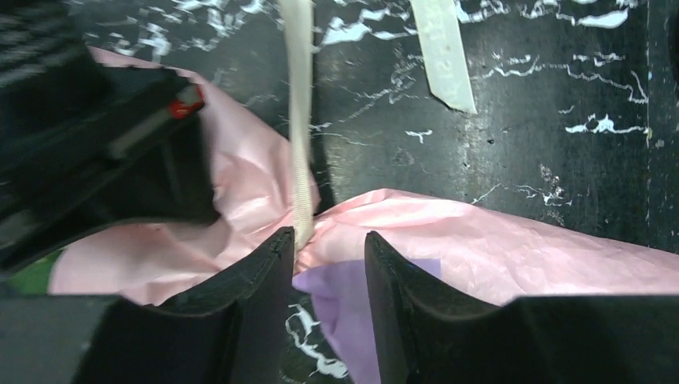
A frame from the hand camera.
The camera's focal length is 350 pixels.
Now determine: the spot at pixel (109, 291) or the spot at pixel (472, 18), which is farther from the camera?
The spot at pixel (472, 18) is the more distant one.
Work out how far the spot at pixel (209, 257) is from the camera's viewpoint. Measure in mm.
Looks like 195 mm.
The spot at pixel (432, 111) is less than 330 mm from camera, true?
Yes
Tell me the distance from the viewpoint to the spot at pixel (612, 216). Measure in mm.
Its depth is about 202 mm.
